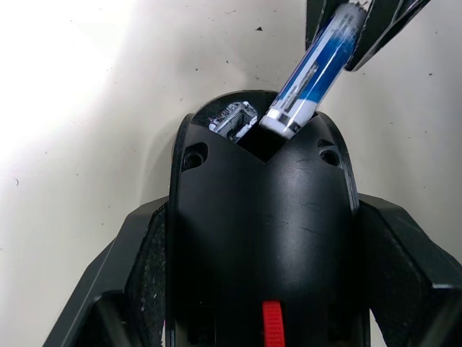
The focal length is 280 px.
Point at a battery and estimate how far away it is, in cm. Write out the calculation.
Pixel: (294, 106)
Opposite edges: (301, 60), (333, 81)
Size in the image = √((333 - 301)² + (81 - 60)²) = 38 px
True size ≈ 1.3 cm
Depth = focal length × true size / size in the image = 280 × 1.3 / 38 = 9.6 cm
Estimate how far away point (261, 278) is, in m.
0.075
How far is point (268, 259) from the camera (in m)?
0.077
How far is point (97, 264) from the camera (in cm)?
6.2
